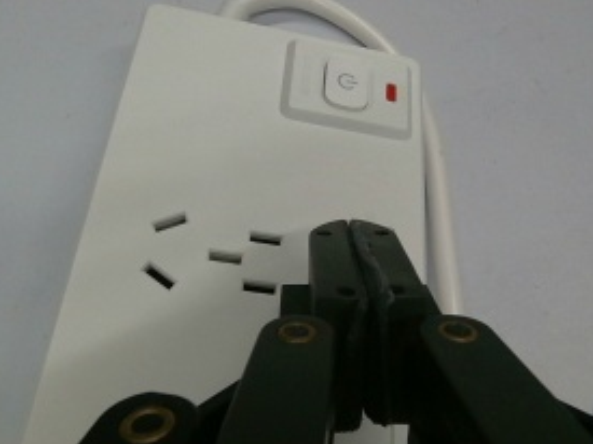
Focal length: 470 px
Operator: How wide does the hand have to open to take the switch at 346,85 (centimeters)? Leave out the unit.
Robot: 1.3
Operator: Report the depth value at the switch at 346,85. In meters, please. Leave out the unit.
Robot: 0.134
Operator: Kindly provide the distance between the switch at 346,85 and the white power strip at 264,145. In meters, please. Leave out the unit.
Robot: 0.031
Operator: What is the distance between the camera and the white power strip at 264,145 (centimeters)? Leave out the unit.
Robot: 12.5
